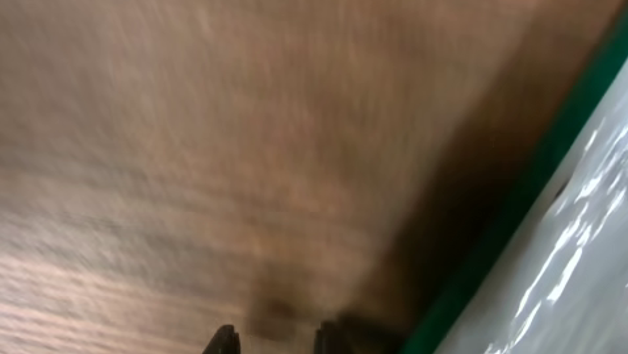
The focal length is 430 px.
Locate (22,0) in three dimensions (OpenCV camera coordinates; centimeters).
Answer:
(-6.0, -3.6, 8.4)

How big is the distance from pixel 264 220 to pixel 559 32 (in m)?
0.075

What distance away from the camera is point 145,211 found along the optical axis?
9.6cm

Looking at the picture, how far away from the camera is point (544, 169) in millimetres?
99

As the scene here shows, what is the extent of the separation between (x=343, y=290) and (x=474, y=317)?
32 millimetres

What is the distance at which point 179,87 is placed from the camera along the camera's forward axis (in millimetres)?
91

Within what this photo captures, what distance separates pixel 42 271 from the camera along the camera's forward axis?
0.097 m

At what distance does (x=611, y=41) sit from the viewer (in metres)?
0.096

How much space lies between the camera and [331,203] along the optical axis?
0.099 metres

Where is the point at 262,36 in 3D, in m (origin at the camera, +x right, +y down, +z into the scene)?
(-0.011, -0.029, 0.090)

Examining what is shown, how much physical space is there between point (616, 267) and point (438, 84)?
0.058m

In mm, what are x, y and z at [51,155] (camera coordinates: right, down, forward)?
(-59, -5, 91)

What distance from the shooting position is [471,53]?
0.094 m

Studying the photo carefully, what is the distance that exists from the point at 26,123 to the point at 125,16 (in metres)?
0.032

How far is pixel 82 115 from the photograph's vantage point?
3.54 inches

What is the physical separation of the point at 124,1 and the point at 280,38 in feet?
0.108

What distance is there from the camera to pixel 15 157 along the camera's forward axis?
3.57 inches

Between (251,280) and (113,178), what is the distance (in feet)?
0.131
